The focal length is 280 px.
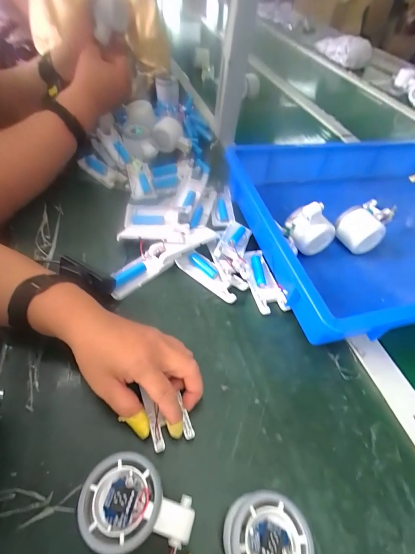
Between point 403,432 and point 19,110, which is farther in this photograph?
point 19,110

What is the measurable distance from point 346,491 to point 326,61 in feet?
4.99

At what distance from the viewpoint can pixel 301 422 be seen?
0.30 metres

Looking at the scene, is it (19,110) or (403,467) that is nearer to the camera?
(403,467)

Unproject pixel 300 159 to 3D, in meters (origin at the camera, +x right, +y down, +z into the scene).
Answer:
(0.166, -0.211, 0.509)

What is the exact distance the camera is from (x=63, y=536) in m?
0.23

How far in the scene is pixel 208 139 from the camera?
2.090 ft

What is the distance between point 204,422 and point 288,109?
832 millimetres

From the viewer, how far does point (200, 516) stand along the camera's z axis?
246 mm

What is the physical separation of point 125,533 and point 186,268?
0.953 feet

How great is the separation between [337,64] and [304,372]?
136.6 centimetres

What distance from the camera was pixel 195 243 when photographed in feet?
1.33

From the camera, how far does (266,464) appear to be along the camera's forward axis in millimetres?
277

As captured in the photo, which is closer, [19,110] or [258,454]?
[258,454]

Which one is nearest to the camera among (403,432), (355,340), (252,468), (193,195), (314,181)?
(252,468)

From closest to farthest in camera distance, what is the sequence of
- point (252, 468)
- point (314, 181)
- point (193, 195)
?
point (252, 468) < point (193, 195) < point (314, 181)

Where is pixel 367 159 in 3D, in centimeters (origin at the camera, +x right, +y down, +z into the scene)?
(32.3, -23.6, 57.4)

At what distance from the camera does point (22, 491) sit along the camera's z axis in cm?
24.4

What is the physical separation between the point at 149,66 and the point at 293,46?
1.14 m

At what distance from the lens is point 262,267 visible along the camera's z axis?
42.8 cm

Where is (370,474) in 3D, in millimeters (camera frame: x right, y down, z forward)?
(159, 192, 277)

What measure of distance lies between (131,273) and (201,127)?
1.423 ft

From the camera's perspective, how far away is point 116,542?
194 mm
